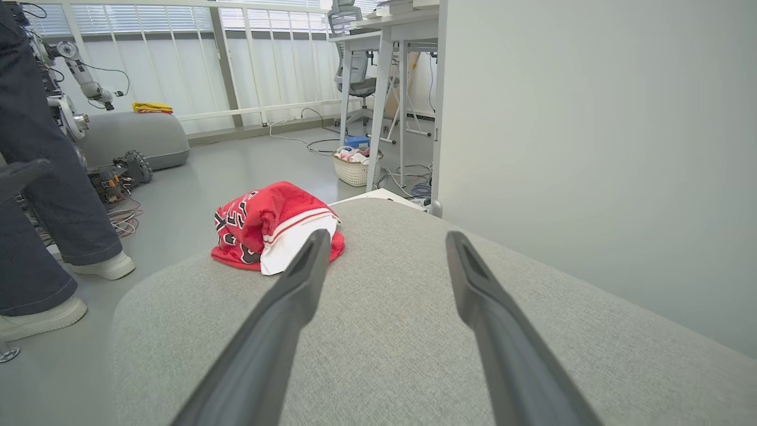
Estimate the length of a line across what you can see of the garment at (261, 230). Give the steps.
True size ≈ 18.0 cm
Endpoints: (218, 241), (335, 214)
Size in pixels = sqrt((335 - 218)^2 + (241 - 214)^2) = 120 px
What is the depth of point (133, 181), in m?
1.673
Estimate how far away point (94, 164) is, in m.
1.638
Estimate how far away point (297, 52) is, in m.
2.780
